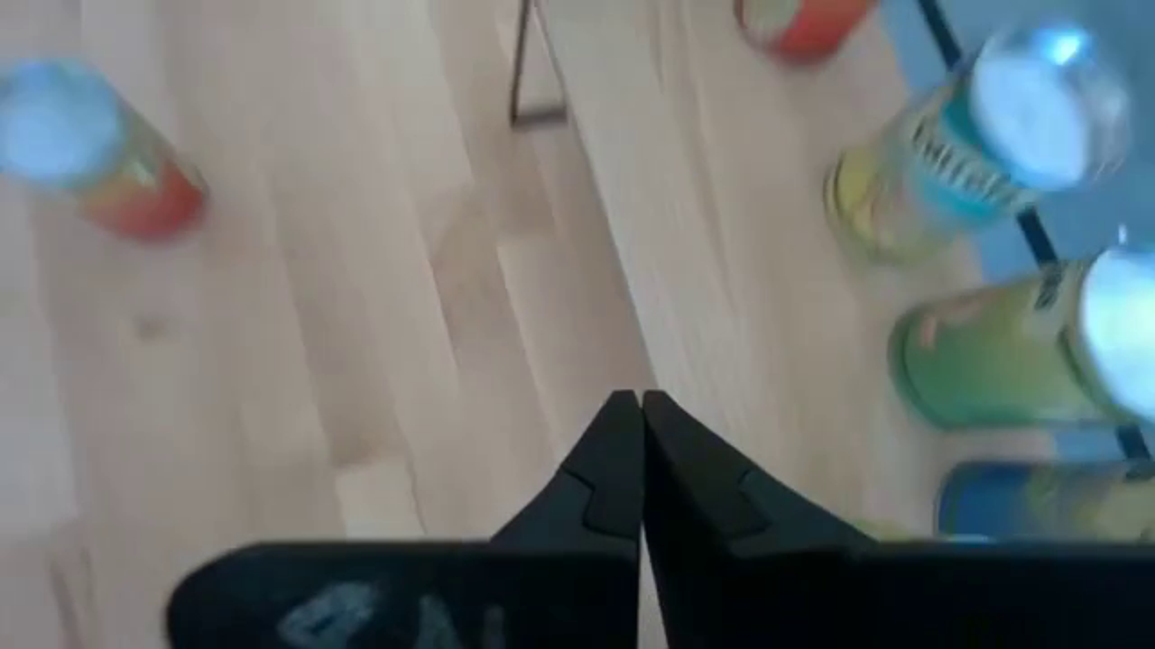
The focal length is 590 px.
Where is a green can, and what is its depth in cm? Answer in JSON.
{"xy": [1024, 352], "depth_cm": 22.5}
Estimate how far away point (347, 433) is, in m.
0.381
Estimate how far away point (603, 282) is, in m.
0.433
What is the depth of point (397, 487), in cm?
37.9
